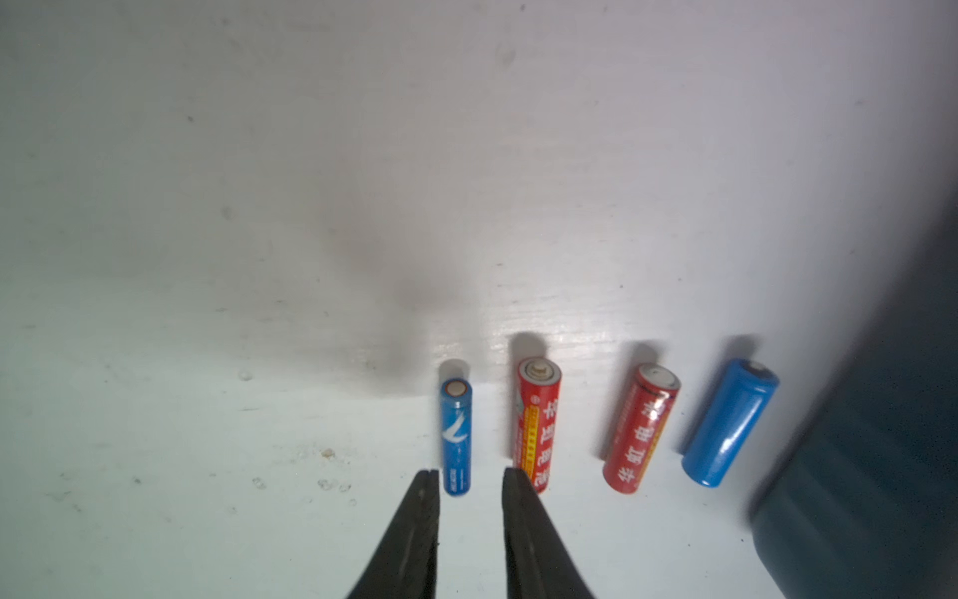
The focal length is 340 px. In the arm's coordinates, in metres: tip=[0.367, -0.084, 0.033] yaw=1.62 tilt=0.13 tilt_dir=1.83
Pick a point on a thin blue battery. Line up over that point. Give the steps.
Thin blue battery: at (455, 437)
Spot straight below the gripper: (469, 441)
Error right in the image ≈ -0.005 m
Error up in the image ≈ 0.003 m
Image right, in the arm's axes = (cos(yaw), sin(yaw)) = (cos(1.62), sin(1.62)) = (-0.049, 0.999)
Image up, in the arm's axes = (-sin(yaw), cos(yaw)) = (-0.999, -0.049)
Move = error right × image right + error up × image up = -0.005 × (-0.049, 0.999) + 0.003 × (-0.999, -0.049) = (-0.003, -0.005) m
Target = tip + move = (0.367, -0.084) + (-0.003, -0.005) = (0.364, -0.089) m
Distance to move = √((-0.003)² + (-0.005)²) = 0.006 m
Lined up to begin with (within 0.02 m)? 0.006 < 0.02, so yes
